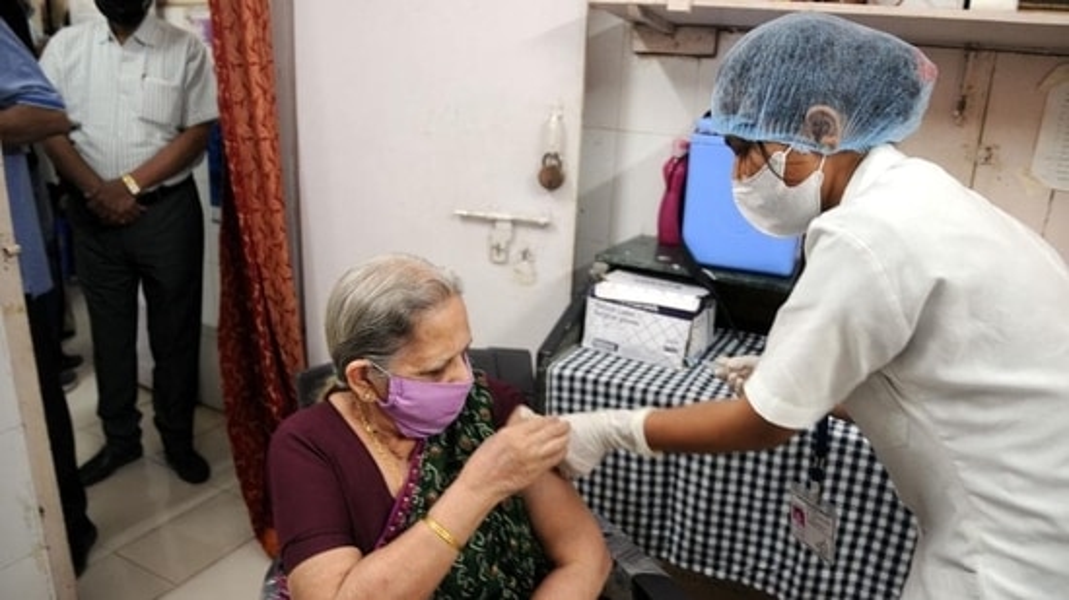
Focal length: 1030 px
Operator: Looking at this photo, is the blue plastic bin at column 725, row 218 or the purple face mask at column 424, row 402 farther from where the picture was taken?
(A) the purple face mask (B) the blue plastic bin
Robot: (B) the blue plastic bin
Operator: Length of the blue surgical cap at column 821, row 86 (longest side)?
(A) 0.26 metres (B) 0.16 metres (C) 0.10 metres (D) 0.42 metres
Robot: (A) 0.26 metres
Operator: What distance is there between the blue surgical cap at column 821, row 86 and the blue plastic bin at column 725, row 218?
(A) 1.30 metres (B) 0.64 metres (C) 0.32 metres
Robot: (B) 0.64 metres
